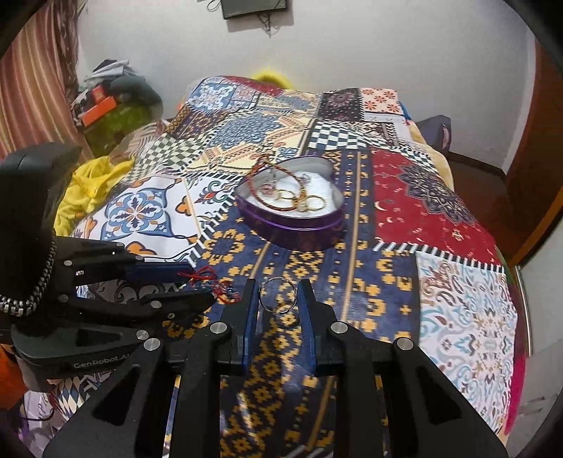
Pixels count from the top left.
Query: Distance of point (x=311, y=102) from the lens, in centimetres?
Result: about 63.7 centimetres
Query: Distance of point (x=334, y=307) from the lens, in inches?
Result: about 5.2 inches
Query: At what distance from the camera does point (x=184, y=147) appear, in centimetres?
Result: about 35.4 centimetres
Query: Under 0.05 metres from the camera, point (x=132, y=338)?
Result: no
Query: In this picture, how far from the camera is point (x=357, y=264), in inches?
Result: about 6.1 inches
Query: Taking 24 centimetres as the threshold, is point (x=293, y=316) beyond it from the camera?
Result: no
